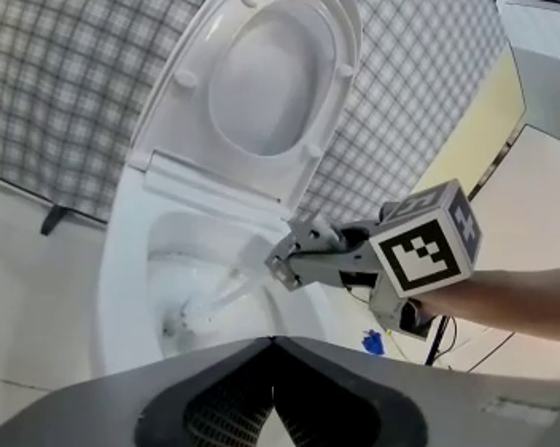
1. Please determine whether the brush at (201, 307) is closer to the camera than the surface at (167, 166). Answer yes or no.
no
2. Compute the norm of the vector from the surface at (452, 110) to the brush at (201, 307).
Approximately 1.365 m.
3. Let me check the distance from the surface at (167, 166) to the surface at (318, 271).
About 0.318 m apart.
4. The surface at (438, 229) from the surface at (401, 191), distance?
Straight line: 1.167 m.
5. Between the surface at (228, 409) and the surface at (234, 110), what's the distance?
Straight line: 0.496 m.
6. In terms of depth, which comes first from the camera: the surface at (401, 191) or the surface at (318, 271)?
The surface at (318, 271), it seems.
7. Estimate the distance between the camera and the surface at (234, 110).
0.459 m from the camera.
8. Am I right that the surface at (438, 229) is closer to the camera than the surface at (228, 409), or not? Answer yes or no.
no
